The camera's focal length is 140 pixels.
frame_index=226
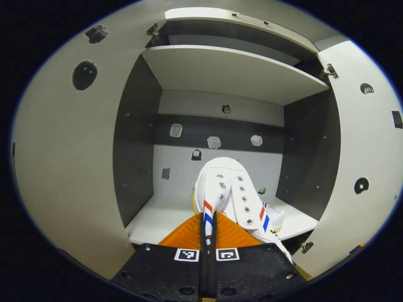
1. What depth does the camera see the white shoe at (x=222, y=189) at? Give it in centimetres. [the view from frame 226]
15.4
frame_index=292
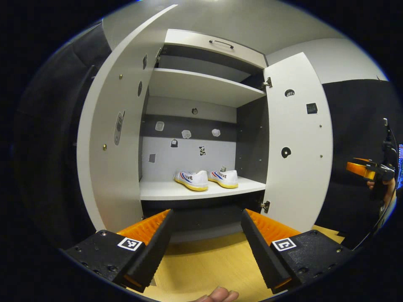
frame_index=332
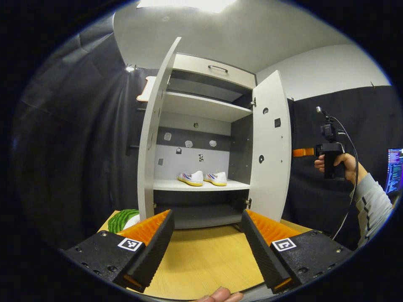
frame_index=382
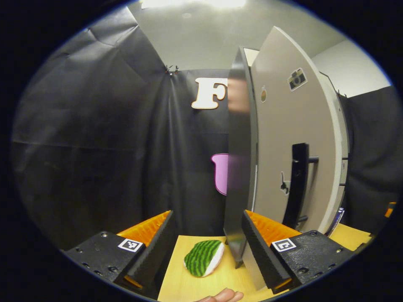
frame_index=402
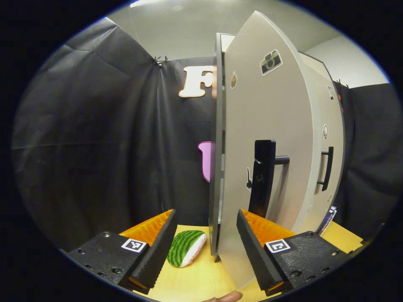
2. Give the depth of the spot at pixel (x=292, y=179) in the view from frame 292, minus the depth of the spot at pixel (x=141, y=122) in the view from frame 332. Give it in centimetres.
-56.8
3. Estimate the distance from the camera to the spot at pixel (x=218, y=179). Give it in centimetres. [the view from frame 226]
16.4
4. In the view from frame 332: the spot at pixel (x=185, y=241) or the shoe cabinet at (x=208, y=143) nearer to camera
spot at pixel (x=185, y=241)
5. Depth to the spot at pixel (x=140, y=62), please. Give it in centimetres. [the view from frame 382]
43.8
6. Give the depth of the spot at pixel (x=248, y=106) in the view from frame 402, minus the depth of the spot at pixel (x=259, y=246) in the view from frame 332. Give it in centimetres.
14.1
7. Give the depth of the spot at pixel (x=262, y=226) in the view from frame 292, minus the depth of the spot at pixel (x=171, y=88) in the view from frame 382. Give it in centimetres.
-78.0
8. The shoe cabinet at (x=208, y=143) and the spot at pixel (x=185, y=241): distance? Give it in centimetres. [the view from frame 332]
65.9
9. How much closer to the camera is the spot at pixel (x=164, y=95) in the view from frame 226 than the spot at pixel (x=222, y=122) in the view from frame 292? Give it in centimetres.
26.6
